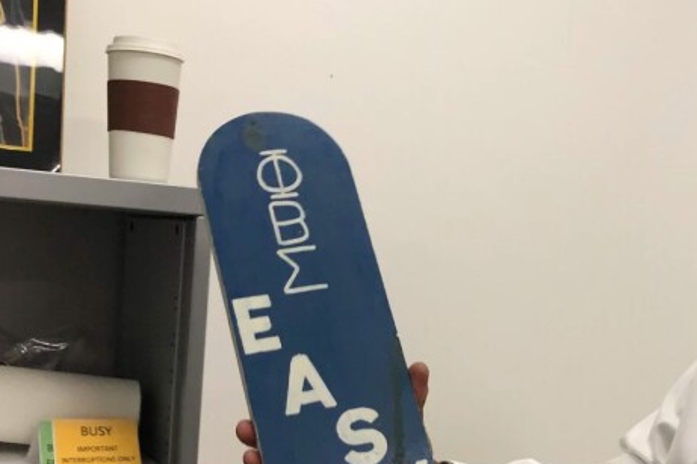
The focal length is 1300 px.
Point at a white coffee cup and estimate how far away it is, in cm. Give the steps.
Pixel: (142, 106)
Edges: (141, 179), (142, 38)
Apparent span = √((142 - 141)² + (179 - 38)²) = 141 px
Physical span ≈ 12.0 cm
Depth = focal length · physical span / apparent span = 1300 · 12.0 / 141 = 110.6 cm
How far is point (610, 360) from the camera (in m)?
1.553
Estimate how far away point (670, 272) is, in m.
1.588
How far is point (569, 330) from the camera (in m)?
1.517
